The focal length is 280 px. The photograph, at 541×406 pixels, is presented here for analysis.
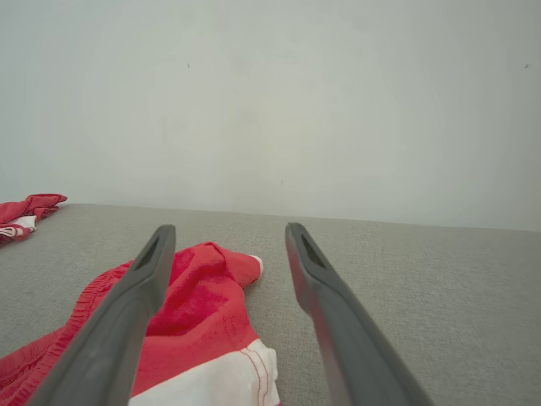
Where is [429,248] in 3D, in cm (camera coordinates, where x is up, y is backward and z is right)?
(-5.6, -35.0, 19.1)

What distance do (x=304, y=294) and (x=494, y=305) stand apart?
266 mm

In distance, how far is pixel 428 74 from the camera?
1.676 ft

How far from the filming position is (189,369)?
0.156m

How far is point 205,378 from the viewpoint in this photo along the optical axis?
0.489 feet

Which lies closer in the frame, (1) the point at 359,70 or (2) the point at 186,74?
(1) the point at 359,70

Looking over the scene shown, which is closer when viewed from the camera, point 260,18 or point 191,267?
point 191,267

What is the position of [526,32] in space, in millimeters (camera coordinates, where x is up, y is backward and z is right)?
(264, -465, 396)

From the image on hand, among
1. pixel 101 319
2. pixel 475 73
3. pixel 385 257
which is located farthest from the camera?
pixel 475 73

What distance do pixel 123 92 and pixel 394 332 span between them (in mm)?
701

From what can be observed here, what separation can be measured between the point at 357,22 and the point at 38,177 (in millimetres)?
945

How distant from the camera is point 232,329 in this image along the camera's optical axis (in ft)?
0.602

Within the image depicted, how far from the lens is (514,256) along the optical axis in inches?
13.28

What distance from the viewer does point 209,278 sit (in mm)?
232

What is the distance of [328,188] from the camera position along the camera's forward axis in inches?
24.27

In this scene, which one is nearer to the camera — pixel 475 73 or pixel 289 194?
pixel 475 73

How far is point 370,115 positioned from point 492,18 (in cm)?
21.8

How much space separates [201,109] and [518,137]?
1.943 feet

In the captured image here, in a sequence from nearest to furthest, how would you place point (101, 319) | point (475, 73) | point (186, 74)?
point (101, 319) → point (475, 73) → point (186, 74)

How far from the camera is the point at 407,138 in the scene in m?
0.552

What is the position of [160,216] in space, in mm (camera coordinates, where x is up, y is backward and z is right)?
(-23, -461, -190)

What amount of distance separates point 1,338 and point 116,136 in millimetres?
556

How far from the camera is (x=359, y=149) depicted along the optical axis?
1.891 feet
